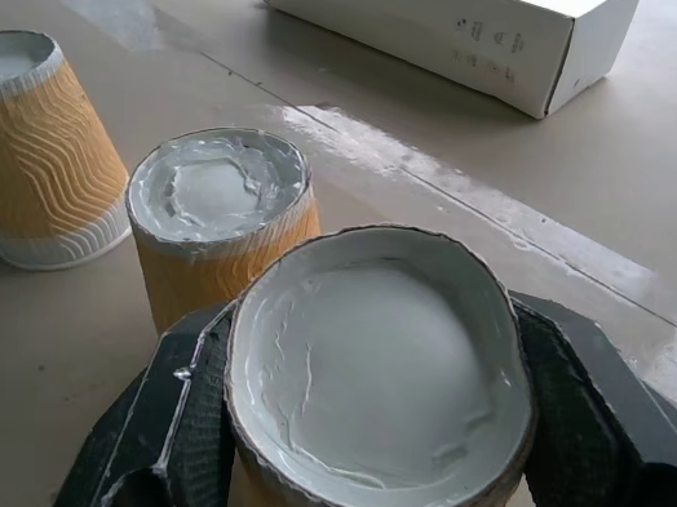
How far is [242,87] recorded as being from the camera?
0.346 metres

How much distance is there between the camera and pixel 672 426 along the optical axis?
62 mm

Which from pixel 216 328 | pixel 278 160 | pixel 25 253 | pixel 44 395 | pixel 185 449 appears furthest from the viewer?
pixel 25 253

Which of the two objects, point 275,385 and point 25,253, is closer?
point 275,385

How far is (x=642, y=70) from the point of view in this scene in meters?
0.351

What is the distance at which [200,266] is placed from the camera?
0.126 meters

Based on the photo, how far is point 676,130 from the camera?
0.977 feet

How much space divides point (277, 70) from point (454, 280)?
30.8 centimetres

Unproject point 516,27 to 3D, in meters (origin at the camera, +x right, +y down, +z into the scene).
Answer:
(0.101, -0.129, 0.294)

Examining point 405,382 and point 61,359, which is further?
point 61,359

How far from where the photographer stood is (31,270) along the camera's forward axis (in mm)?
228

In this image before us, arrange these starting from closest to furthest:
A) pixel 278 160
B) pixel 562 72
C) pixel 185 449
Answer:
pixel 185 449 → pixel 278 160 → pixel 562 72

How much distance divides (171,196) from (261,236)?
1.27 inches

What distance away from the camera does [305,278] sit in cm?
9.5

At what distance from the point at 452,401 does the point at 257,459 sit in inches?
1.22

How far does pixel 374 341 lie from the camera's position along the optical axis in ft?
0.286

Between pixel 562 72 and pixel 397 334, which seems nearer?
pixel 397 334

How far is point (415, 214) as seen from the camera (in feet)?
0.828

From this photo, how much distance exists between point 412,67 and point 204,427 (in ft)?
1.097

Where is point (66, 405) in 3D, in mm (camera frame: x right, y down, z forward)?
(-100, 56, 182)

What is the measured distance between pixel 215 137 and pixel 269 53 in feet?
0.837

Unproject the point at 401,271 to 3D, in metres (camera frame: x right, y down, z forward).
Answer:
(0.012, 0.003, 0.095)

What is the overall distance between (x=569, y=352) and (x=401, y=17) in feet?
1.064
